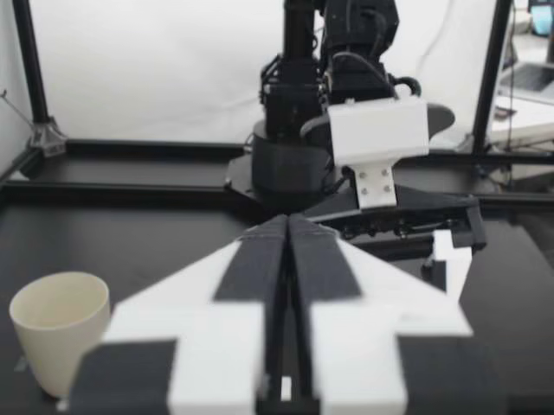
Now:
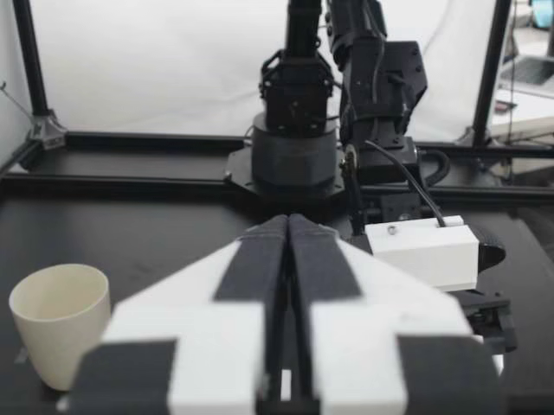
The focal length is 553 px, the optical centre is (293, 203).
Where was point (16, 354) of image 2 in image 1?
[16, 361]
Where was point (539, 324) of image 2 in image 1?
[539, 331]
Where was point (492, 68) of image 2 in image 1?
[492, 73]
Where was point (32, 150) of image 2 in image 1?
[32, 157]
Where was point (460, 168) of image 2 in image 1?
[459, 174]
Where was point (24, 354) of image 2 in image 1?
[24, 362]
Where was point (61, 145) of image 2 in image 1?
[61, 153]
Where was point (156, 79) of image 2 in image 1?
[156, 87]
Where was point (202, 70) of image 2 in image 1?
[202, 77]
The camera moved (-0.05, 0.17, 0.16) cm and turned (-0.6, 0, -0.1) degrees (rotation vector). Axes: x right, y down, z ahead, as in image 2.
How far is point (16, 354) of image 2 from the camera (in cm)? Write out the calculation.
In image 1: (16, 361)
Lens distortion: small
With the camera's turn undone = (16, 361) rotated by (0.6, 0, 0.1) degrees = (17, 354)
Parallax in x = 17 − 16 = 1 px, too small to triangulate
Depth ≈ 46.1 cm
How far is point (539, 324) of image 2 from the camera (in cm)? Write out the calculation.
In image 1: (539, 331)
Lens distortion: small
With the camera's turn undone = (539, 331) rotated by (0.6, 0, 0.1) degrees = (538, 325)
Parallax in x = 538 − 539 = -1 px, too small to triangulate
Depth ≈ 50.7 cm
